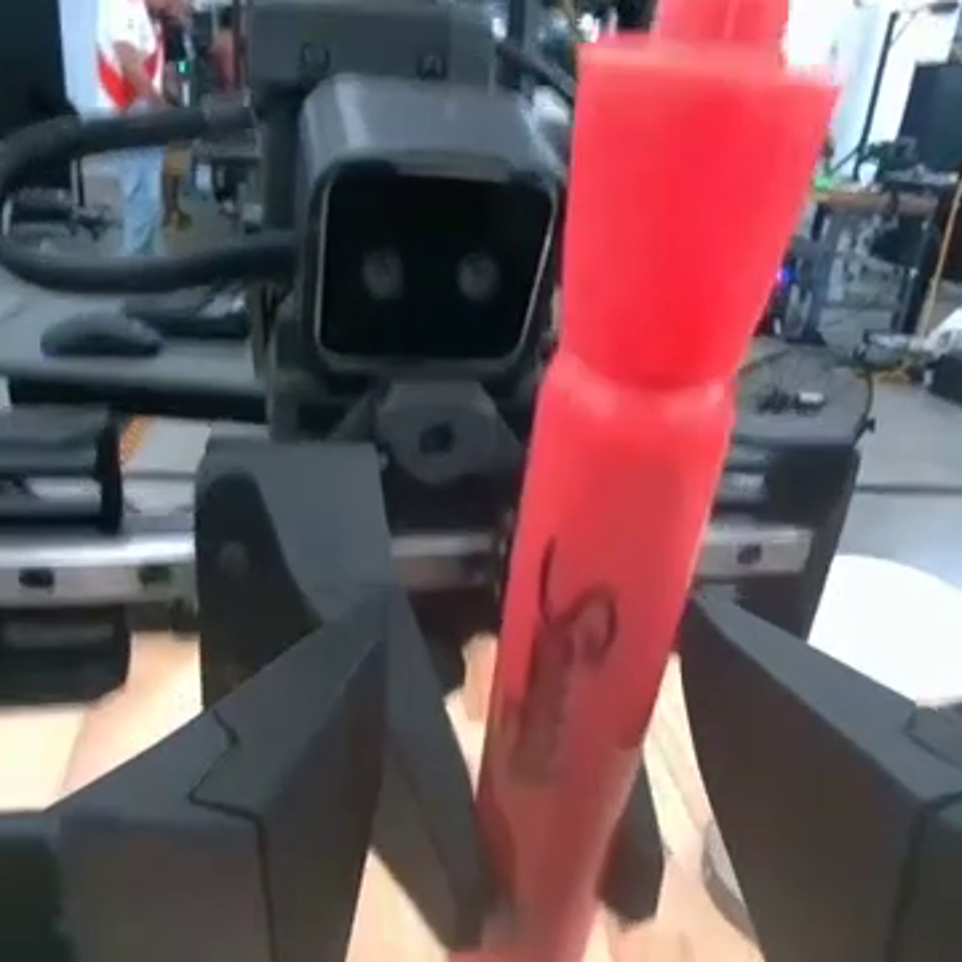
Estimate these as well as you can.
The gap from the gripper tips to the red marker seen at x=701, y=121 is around 7cm.
